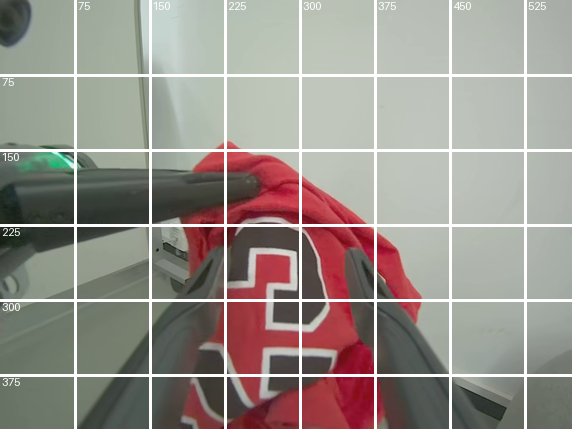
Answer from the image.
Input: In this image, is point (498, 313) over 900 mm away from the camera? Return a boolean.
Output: false
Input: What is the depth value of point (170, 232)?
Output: about 974 mm
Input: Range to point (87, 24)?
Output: about 693 mm
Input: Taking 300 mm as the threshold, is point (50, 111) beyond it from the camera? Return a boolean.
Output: true
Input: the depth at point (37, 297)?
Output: about 704 mm
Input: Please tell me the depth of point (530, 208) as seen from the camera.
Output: about 481 mm
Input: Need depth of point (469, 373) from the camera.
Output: about 595 mm
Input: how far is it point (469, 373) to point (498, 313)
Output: about 167 mm
